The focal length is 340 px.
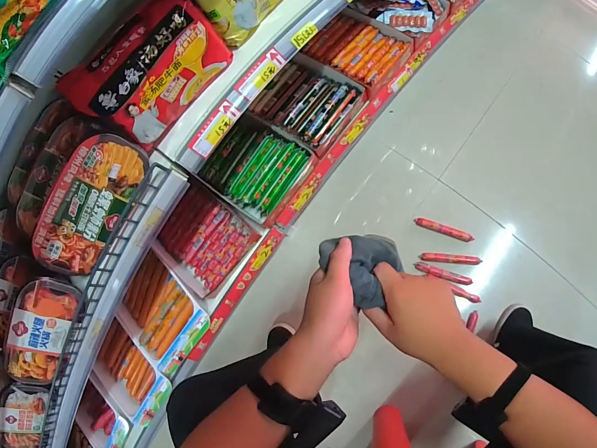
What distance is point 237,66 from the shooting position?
0.48m

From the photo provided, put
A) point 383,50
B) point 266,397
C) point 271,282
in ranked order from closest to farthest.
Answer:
point 266,397 < point 383,50 < point 271,282

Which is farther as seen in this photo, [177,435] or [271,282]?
[271,282]

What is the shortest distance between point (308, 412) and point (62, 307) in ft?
1.41

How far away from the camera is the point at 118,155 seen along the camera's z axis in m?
0.43

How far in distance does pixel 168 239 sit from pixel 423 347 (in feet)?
2.32

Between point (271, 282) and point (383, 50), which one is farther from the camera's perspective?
point (271, 282)

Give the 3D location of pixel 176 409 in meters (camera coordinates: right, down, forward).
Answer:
(-0.187, 0.258, 0.418)

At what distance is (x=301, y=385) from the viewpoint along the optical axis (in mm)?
332

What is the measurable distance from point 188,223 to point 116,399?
0.54 metres

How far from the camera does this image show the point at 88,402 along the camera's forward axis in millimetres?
876

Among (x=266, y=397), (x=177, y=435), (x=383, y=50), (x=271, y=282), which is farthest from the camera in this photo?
(x=271, y=282)

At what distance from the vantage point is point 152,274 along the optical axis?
82.6 centimetres

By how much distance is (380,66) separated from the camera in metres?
0.77

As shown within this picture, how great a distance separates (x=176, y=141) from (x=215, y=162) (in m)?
0.34

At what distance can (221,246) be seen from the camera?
80.9cm

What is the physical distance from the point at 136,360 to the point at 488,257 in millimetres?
1067

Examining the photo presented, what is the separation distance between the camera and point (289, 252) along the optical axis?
3.139 feet

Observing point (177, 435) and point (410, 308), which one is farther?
point (177, 435)

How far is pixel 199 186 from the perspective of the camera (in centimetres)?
84.2

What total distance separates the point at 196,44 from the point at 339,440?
1010 mm

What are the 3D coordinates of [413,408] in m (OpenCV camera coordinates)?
(0.298, 0.488, 0.767)

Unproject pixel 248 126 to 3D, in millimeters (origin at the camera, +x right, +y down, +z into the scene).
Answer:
(-127, -243, 818)
